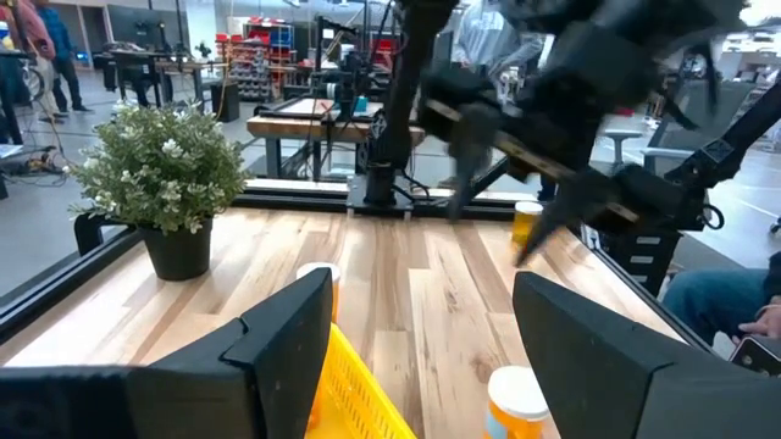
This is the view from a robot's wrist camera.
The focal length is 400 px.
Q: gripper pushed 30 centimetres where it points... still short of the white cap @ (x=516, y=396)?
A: no
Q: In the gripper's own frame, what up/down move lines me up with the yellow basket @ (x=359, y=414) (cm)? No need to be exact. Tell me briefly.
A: Shift 18 centimetres down.
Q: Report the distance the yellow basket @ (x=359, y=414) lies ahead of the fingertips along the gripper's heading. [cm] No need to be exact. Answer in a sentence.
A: In the gripper's forward direction, the gap from the tips to the yellow basket @ (x=359, y=414) measures 14 centimetres.
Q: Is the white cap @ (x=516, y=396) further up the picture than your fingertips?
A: No.
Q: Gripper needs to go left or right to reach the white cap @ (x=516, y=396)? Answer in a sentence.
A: For alignment with the white cap @ (x=516, y=396), the direction of travel is right.
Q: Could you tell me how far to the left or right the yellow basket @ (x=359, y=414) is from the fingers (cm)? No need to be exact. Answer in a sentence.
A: For the fingers to line up with the yellow basket @ (x=359, y=414), the hand should shift 4 centimetres left.
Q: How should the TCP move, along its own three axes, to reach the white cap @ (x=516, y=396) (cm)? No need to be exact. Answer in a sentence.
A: Move the gripper 8 centimetres right, 15 centimetres down and 12 centimetres forward.
